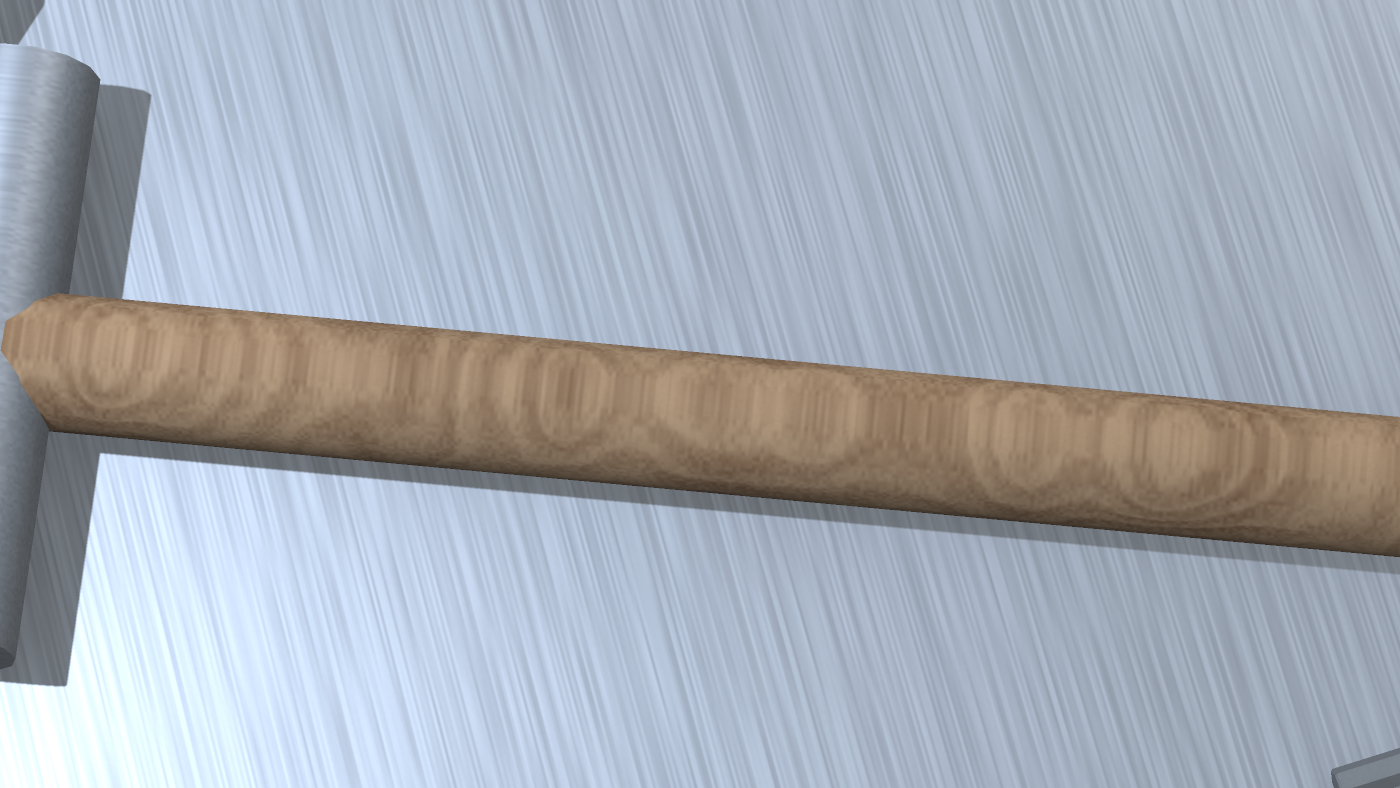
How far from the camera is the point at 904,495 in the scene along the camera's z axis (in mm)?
912

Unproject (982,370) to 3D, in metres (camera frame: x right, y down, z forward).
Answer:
(0.051, -0.004, 0.938)

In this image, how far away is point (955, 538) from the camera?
3.043 ft

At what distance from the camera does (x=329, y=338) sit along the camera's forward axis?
3.002ft

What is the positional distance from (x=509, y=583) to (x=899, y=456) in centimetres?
7.5

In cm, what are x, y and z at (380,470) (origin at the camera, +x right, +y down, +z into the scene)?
(-5.8, 1.4, 93.2)

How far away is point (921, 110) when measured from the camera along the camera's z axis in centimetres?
95.4

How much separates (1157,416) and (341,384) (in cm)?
14.4

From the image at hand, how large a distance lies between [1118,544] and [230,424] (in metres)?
0.160

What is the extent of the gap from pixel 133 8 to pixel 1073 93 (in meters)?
0.175

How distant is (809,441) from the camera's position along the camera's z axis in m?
0.908

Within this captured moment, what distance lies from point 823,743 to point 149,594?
124 mm

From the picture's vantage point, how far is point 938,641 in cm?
92.2

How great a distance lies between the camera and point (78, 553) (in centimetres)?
92.8

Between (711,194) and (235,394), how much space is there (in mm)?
99

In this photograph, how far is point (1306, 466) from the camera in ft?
2.968

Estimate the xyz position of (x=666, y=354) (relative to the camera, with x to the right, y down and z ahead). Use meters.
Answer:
(-0.006, -0.007, 0.917)

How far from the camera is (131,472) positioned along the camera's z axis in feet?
3.060
